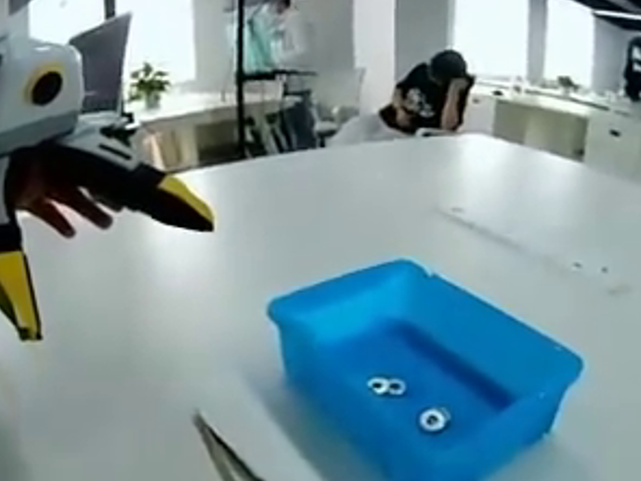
1. The container at x=416, y=369 closer than 20 centimetres to the lens? (Y/N)
N
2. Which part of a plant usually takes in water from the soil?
The roots
3. Quick one: pixel x=302, y=137 or pixel x=397, y=159, which is farther out from the camera?
pixel x=302, y=137
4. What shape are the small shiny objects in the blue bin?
Round, with a hole
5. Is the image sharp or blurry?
Blurry
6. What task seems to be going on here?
Handling small parts with a gripper
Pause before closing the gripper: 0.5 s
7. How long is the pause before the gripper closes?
0.5 s
8. Give me the depth of pixel x=213, y=202. In cm, please. Number only.
70.7
